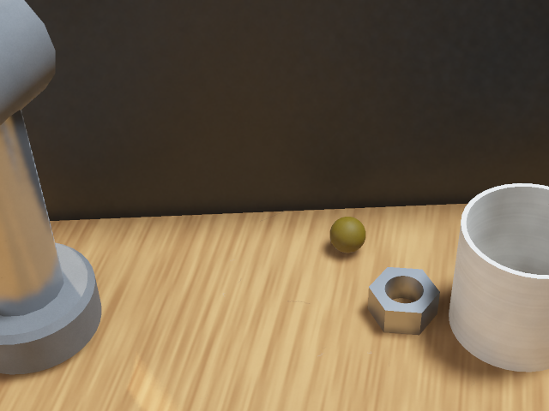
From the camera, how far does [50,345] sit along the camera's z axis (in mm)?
543

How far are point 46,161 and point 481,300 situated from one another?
308 mm

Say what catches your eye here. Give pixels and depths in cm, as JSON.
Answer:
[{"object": "ball", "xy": [347, 235], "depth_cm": 61.2}]

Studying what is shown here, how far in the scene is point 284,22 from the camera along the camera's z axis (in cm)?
56.6

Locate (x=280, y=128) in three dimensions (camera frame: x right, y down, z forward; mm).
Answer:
(4, -53, 617)

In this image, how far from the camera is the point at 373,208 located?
0.664m

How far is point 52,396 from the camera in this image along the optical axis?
54.2 centimetres

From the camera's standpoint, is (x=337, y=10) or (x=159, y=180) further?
(x=159, y=180)

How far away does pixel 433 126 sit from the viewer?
0.620m

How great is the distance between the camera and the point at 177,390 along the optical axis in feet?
1.781

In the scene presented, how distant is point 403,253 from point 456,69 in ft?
0.426

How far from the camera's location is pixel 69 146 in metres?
0.622

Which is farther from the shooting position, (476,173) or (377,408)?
(476,173)

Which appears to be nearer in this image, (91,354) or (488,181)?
(91,354)

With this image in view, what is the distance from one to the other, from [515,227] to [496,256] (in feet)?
0.086

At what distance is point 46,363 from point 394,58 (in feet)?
0.946

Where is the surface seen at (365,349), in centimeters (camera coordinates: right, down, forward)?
(5.6, 8.9, 56.2)

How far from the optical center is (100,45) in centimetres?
57.2
